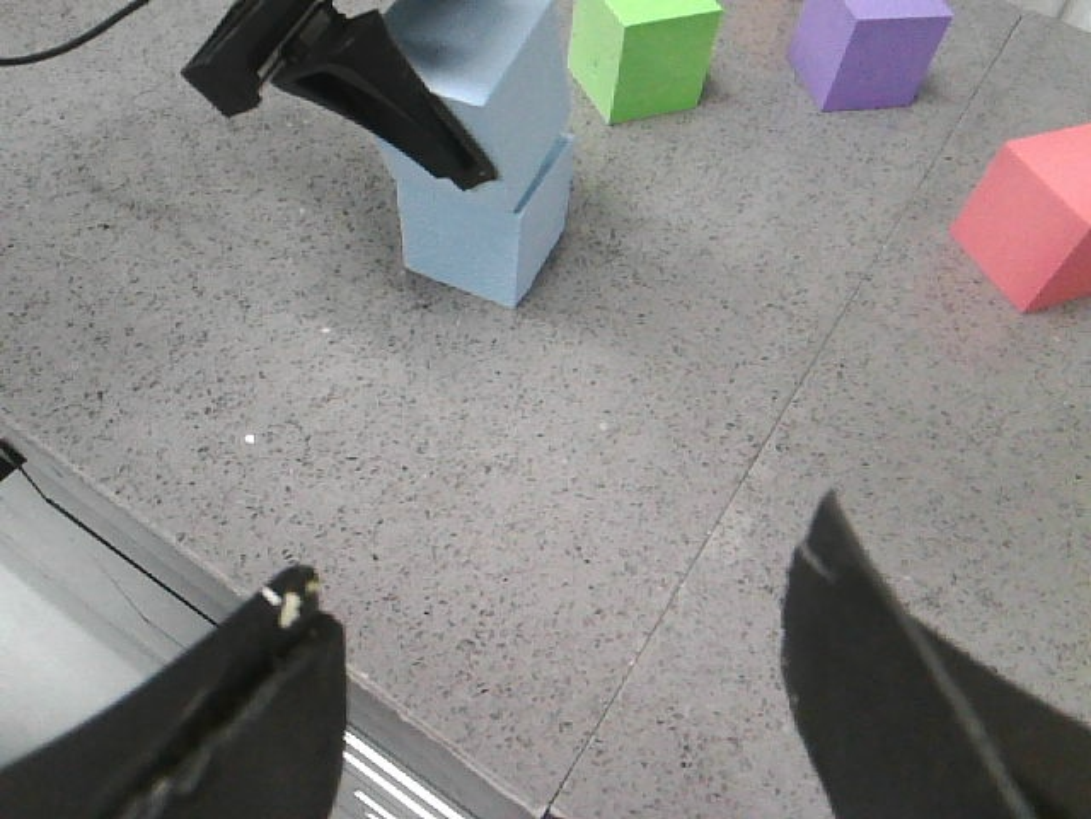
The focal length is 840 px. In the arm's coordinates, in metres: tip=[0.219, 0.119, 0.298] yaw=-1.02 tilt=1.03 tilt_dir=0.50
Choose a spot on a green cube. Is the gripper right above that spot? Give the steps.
Green cube: at (641, 52)
Going straight down, the gripper lands: below the image
Gap right in the image ≈ 0.062 m
Gap up in the image ≈ 0.378 m
Image right, in the arm's axes = (cos(yaw), sin(yaw)) = (cos(-1.02), sin(-1.02)) = (0.523, -0.852)
Image up, in the arm's axes = (-sin(yaw), cos(yaw)) = (0.852, 0.523)
Move = gap right × image right + gap up × image up = 0.062 × (0.523, -0.852) + 0.378 × (0.852, 0.523) = (0.354, 0.145) m
New position = tip + move = (0.219, 0.119) + (0.354, 0.145) = (0.573, 0.264) m
Length of the move = √(0.354² + 0.145²) = 0.383 m
Lined up (within 0.02 m)? 0.383 ≥ 0.02, so no
